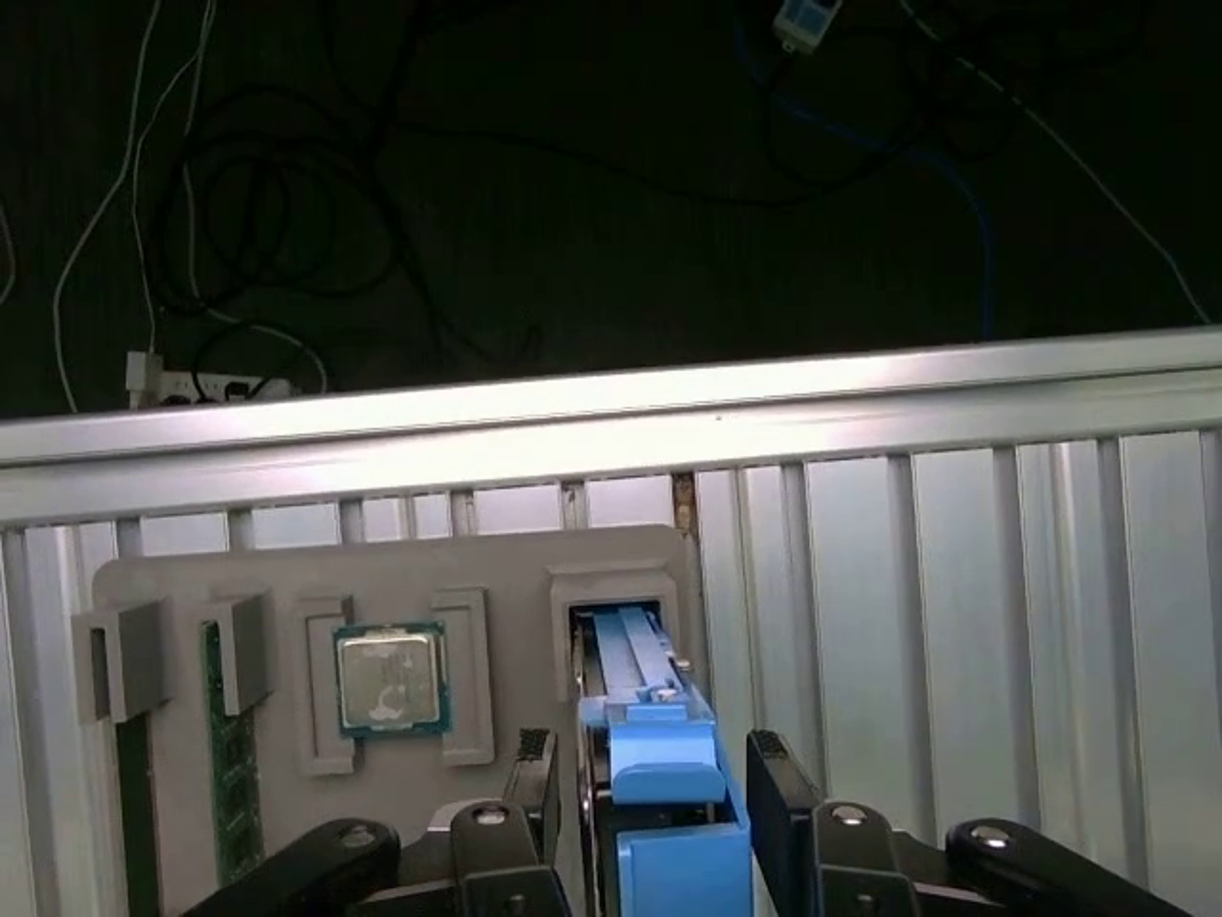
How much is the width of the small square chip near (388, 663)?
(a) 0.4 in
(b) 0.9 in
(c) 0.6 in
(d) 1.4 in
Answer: (d)
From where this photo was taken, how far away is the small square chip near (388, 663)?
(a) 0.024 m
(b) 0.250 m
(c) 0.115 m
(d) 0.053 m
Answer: (b)
